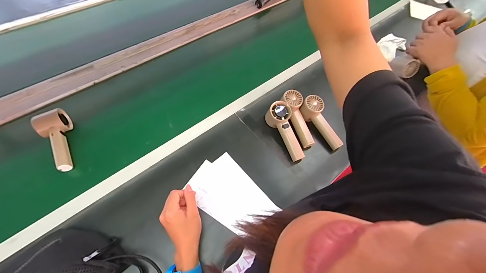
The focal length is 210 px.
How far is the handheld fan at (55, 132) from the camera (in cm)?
49.7
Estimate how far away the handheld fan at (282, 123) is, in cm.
56.7
